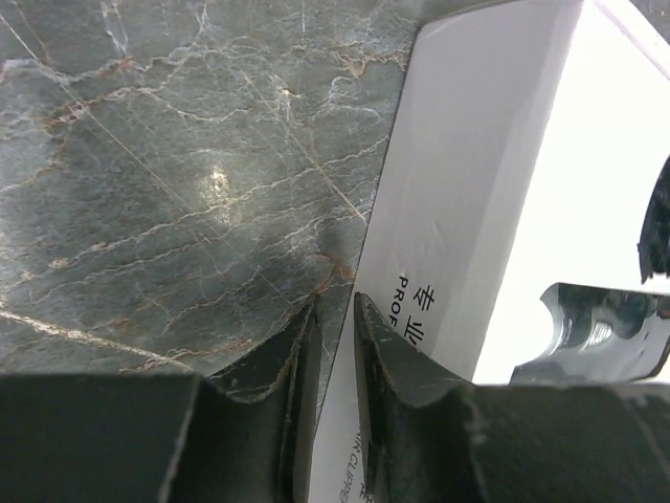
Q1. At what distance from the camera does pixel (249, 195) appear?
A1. 12.7 cm

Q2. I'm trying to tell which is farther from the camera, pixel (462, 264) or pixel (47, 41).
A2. pixel (462, 264)

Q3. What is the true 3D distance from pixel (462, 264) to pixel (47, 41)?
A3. 11.6 cm

